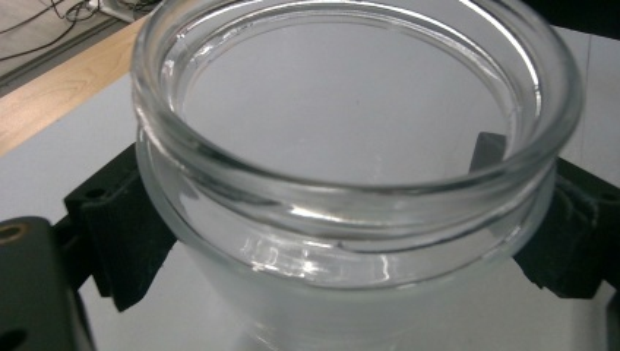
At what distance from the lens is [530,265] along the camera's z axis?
0.261ft

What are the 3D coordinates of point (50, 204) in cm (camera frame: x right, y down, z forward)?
(-17.6, 2.0, 21.4)

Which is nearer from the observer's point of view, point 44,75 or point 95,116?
point 95,116

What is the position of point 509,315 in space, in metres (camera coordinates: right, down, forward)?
(0.117, 0.082, 0.182)

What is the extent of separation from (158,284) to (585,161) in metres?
0.335

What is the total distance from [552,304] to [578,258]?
156 millimetres

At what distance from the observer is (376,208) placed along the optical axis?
6.8cm

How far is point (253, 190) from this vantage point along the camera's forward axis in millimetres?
70

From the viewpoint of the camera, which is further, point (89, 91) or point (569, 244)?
point (89, 91)

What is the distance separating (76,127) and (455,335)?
308mm

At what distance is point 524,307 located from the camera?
184 millimetres

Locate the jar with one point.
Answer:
[351, 176]

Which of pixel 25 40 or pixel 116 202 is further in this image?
pixel 25 40

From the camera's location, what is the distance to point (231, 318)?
17.7 cm

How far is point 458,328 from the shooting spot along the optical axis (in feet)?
0.579

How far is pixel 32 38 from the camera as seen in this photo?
1.111 m

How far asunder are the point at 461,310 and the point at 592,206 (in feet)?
0.456

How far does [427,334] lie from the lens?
0.174m
